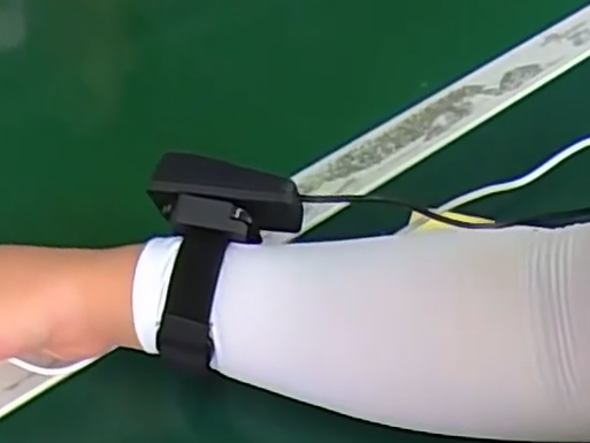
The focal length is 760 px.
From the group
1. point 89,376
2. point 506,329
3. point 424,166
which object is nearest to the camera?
point 506,329

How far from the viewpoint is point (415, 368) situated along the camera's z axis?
0.300 m

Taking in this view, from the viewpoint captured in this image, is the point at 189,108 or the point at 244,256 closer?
the point at 244,256

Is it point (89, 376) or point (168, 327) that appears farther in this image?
point (89, 376)

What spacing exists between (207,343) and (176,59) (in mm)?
780

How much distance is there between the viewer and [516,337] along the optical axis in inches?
11.26

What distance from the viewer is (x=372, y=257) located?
1.067 feet

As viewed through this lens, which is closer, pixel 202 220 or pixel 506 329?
pixel 506 329

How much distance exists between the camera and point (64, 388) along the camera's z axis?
1.198ft

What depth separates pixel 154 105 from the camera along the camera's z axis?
1.116 metres

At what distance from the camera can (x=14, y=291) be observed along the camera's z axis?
0.327 meters

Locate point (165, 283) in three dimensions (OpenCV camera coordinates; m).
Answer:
(-0.057, 0.028, 0.332)

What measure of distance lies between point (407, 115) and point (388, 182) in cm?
5.7

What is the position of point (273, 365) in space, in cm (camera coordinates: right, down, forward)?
(-0.9, 6.3, 32.6)

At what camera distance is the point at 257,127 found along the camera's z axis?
114.1 centimetres

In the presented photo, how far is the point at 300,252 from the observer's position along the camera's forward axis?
1.118 ft

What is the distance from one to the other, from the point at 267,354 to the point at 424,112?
229mm

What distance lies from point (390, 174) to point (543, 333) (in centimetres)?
18.8

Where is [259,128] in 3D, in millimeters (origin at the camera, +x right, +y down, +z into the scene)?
(-53, -138, 1143)

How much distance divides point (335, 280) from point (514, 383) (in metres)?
0.084

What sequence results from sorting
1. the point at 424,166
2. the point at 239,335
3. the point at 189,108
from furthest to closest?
the point at 189,108, the point at 424,166, the point at 239,335

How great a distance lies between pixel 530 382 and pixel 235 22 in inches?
30.88

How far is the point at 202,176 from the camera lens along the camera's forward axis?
35.3 cm
